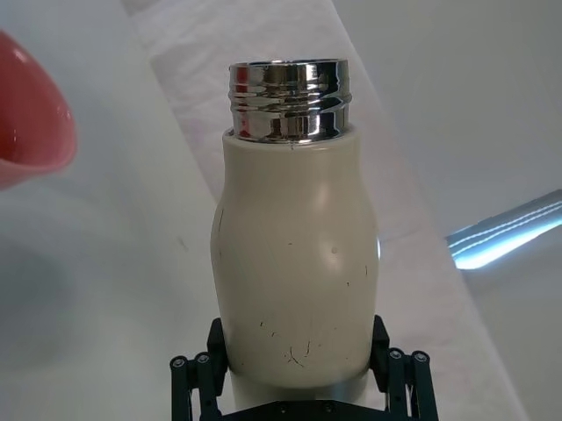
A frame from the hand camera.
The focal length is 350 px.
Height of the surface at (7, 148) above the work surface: 5.3 centimetres
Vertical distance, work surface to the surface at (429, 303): 24.2 centimetres
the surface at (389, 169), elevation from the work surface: 27.3 centimetres
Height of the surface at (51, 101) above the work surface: 7.8 centimetres
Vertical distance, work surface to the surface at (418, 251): 26.0 centimetres
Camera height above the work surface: 17.0 centimetres
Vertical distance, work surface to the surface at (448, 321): 25.9 centimetres
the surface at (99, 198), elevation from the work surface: 0.0 centimetres
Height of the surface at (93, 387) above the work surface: 0.0 centimetres
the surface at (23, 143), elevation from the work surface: 6.1 centimetres
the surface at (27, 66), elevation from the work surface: 7.8 centimetres
